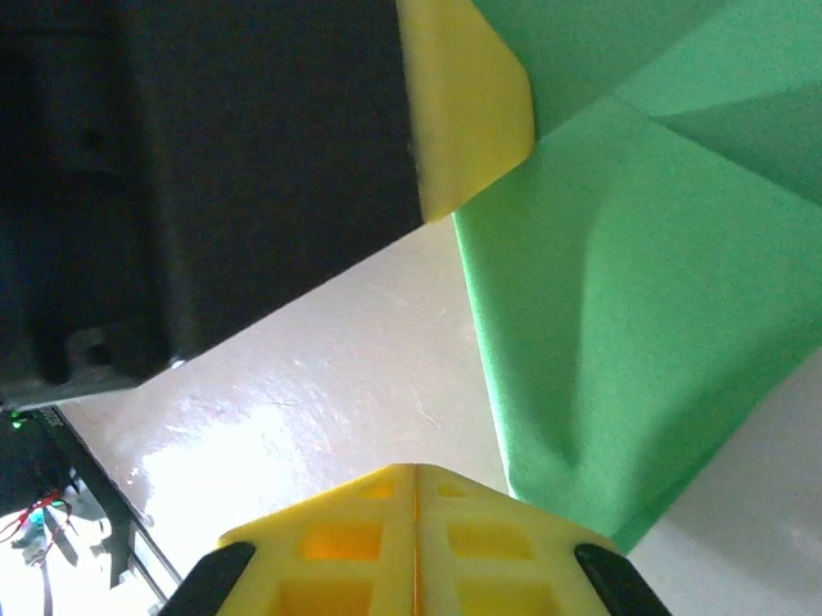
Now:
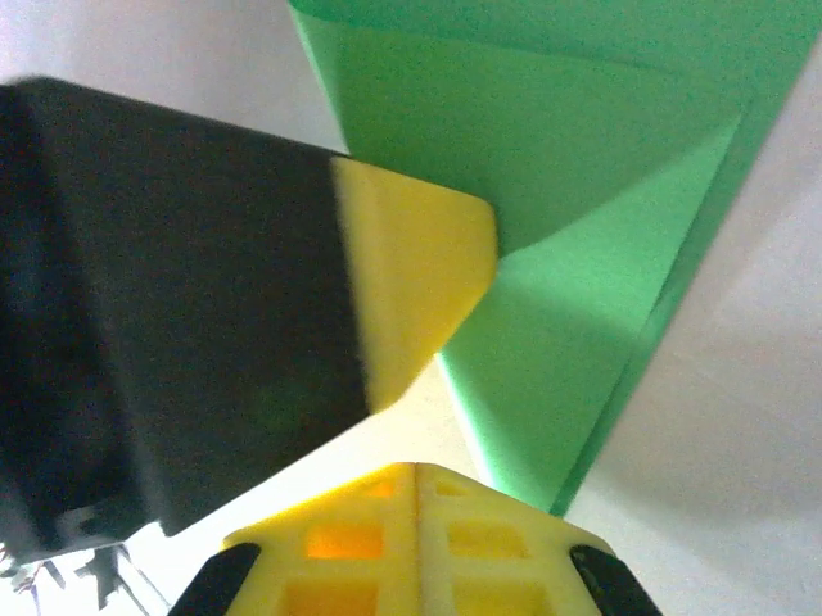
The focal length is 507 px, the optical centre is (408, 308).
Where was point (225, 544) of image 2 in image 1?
on the gripper
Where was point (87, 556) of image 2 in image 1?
[104, 532]
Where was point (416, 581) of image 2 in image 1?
on the gripper
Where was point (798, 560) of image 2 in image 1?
out of view
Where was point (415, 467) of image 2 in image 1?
on the gripper
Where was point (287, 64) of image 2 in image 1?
hidden
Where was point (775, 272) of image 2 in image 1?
out of view
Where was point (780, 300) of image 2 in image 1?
out of view
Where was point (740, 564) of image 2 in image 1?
out of view
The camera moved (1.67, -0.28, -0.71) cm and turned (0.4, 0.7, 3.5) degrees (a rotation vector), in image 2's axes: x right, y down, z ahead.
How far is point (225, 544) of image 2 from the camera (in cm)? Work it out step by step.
Same point in image 1: it moves with the camera, so can't triangulate
Estimated depth ≈ 6.4 cm
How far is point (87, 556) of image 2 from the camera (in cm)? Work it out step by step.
Same point in image 1: (104, 532)
Lens distortion: small
Corrected for the turn = (104, 532) rotated by (-0.4, -0.7, -3.5) degrees = (109, 556)
Shift in x = 109 - 87 = 22 px
Pixels from centre = 109 - 408 = -299 px
Depth = (focal length · move right - pixels from centre · move ahead) / shift = (507 · 1.67 - (-299) · (-0.71)) / 22 = (846.69 - 212.29) / 22 = 634.4 / 22 = 28.8 cm
